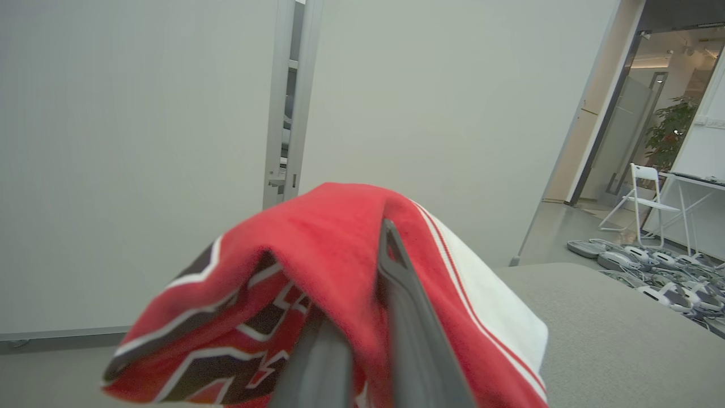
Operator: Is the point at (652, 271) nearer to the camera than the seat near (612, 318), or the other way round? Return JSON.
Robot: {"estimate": "seat near (612, 318)"}
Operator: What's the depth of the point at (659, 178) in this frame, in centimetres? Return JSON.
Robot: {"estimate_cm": 249.3}
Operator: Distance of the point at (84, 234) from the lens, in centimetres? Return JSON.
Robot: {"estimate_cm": 57.6}
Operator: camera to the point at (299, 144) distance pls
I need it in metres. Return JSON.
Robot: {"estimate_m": 0.680}
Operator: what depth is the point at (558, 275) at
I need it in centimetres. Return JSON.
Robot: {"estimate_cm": 72.1}
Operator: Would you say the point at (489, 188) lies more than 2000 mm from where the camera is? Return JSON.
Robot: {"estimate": false}
